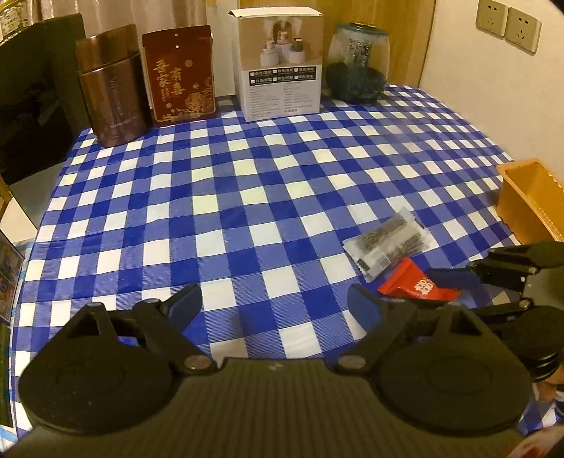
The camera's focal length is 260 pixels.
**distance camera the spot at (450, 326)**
68 millimetres

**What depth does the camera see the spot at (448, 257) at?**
235 millimetres

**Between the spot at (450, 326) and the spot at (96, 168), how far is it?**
436 millimetres

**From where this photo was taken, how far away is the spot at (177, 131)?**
391 millimetres

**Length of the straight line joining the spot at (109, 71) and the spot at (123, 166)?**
151 millimetres

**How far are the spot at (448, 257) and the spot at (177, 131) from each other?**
421 millimetres

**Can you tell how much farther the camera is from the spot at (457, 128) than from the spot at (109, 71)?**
159 millimetres

